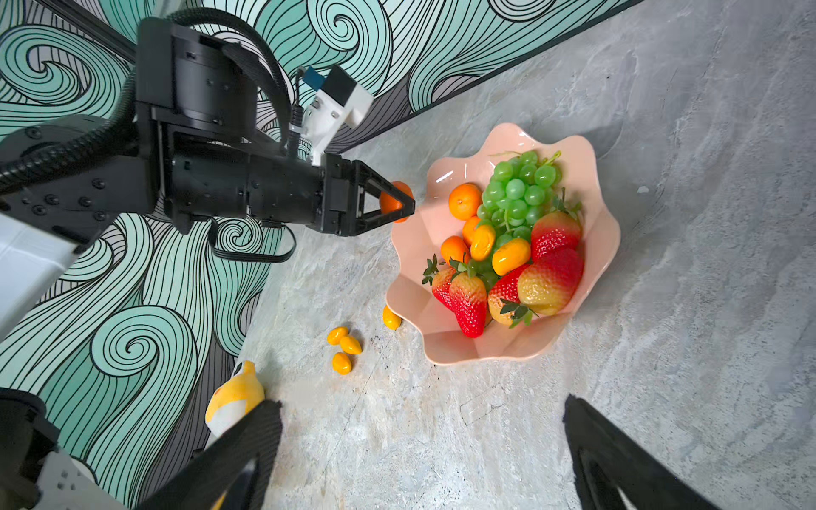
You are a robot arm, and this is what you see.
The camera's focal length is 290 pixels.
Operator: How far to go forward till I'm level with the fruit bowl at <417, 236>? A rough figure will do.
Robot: 12 inches
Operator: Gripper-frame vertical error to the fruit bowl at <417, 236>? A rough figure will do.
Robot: down 3 inches
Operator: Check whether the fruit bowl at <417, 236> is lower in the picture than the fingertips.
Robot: no
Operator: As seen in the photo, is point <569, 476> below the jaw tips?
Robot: yes
